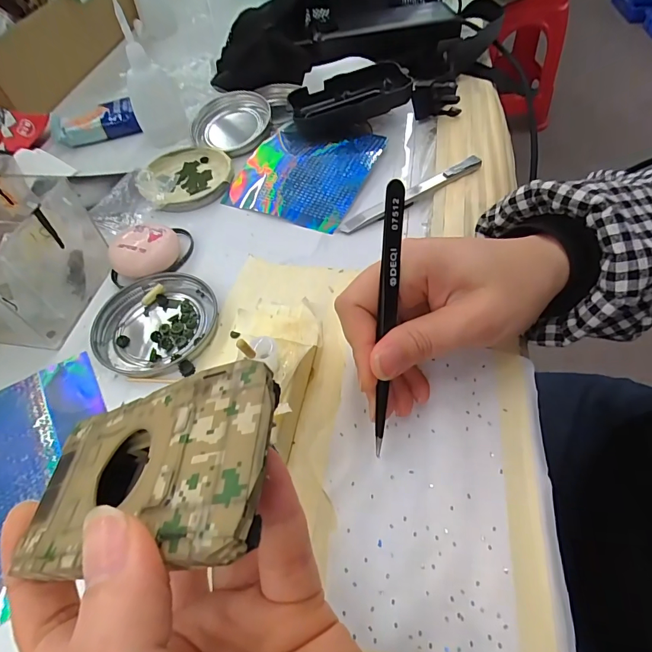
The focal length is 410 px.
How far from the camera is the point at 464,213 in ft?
1.00

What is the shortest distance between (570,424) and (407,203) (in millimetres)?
272

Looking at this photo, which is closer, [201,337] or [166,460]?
[166,460]

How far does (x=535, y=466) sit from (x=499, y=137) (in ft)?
0.98

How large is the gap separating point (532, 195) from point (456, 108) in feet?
0.62

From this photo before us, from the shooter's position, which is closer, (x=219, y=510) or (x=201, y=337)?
(x=219, y=510)

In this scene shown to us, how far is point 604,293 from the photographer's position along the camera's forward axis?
0.21 m

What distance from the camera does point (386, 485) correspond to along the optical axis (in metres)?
0.20

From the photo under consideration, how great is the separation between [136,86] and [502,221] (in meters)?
0.34

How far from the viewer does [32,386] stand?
24.7 centimetres

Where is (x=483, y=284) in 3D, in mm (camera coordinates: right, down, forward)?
(75, -20, 194)

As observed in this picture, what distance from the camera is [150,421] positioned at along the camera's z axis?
0.12m

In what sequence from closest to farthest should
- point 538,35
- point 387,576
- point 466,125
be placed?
point 387,576 → point 466,125 → point 538,35

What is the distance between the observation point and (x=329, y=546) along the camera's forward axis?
19.0 centimetres

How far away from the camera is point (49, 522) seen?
0.413ft

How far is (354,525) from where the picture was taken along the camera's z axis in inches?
7.64

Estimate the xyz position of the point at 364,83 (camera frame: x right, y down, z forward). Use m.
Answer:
(0.036, -0.230, 0.387)

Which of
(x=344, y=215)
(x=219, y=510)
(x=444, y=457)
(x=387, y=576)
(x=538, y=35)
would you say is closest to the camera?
(x=219, y=510)

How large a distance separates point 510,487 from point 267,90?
1.456ft

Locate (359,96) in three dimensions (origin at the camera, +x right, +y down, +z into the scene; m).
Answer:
(0.032, -0.221, 0.394)

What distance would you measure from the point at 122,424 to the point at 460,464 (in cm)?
15.7

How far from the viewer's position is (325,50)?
0.43 meters

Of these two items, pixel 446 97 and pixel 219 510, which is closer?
pixel 219 510
